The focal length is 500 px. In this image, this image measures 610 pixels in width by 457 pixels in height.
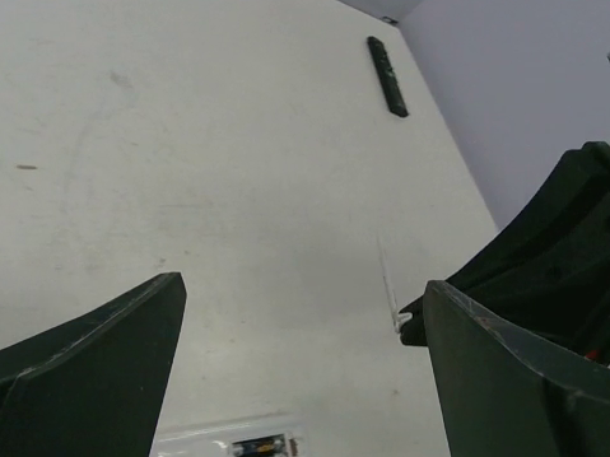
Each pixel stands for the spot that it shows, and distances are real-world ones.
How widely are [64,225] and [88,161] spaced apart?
0.06 m

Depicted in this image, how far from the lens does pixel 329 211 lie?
0.55 m

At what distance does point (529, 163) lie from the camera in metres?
0.82

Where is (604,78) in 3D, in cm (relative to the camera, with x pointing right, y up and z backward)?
(45.1, 22.7, -73.8)

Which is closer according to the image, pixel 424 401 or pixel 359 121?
pixel 424 401

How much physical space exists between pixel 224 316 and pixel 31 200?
162 millimetres

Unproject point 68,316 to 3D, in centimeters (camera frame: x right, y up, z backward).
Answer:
(-15.1, -5.6, -32.2)

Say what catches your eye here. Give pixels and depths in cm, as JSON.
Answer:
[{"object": "batteries", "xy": [260, 452], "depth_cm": 34.7}]

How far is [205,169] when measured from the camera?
1.506 ft

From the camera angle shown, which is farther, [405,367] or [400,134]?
[400,134]

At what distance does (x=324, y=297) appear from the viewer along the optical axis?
1.590 ft

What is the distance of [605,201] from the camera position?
20.3cm

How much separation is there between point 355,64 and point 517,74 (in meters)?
0.29

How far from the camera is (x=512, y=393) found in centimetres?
8.0

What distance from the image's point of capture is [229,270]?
42.5cm

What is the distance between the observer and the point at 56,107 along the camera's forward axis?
385mm

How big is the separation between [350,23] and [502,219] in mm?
416

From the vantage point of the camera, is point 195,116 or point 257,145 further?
point 257,145
